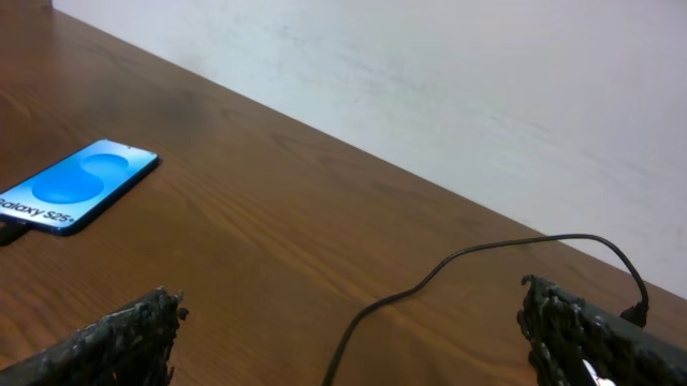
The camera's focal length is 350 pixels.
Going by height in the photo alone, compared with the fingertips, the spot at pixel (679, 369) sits lower.
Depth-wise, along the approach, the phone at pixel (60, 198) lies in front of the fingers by 21.2 cm.
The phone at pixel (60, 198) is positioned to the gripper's left.
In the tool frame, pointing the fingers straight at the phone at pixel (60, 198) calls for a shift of 25.8 cm left and 6.7 cm down.
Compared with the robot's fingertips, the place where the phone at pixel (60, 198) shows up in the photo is higher.
